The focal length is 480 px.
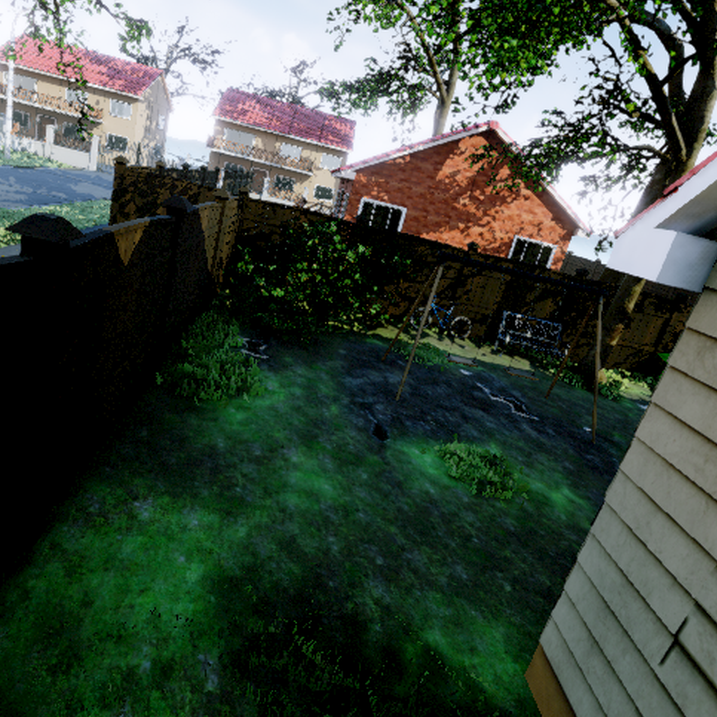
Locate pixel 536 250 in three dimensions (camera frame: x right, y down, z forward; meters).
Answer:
(7.90, -4.92, 21.32)

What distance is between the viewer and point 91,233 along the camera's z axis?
3.52 meters

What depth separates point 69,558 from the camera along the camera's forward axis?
11.6 ft

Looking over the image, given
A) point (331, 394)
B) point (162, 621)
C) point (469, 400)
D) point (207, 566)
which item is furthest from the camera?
point (469, 400)

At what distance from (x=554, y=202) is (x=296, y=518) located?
2015 centimetres

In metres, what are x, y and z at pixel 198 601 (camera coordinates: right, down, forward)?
(-1.17, 1.75, 3.55)

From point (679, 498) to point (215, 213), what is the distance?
25.0 ft

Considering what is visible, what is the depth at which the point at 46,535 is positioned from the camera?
3.69m

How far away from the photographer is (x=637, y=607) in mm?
2992

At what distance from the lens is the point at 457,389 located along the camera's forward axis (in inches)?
367

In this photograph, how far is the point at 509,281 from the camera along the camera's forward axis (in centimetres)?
1286

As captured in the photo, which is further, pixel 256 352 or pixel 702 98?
pixel 702 98

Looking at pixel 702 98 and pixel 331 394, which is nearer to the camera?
pixel 331 394

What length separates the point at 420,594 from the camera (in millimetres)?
4320

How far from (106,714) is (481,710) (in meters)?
2.42

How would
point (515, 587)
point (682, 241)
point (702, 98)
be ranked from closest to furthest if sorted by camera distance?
point (682, 241), point (515, 587), point (702, 98)

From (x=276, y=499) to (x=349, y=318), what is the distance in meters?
7.31

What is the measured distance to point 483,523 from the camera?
18.4 feet

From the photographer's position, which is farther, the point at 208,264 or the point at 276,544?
the point at 208,264

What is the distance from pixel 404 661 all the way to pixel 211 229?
683 cm

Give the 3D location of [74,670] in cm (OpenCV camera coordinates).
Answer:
(-170, 184, 291)

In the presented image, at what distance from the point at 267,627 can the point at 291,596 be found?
33cm

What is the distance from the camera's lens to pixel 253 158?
44092 millimetres
